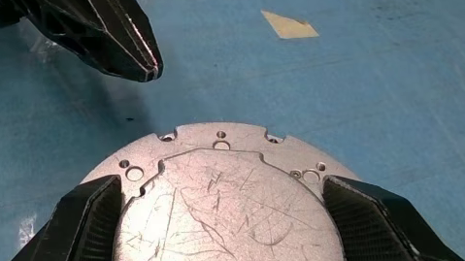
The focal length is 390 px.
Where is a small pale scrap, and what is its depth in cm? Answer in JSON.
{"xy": [286, 27], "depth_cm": 23.0}
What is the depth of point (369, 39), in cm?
23.4
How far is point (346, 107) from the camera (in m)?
0.191
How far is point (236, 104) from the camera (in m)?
0.187
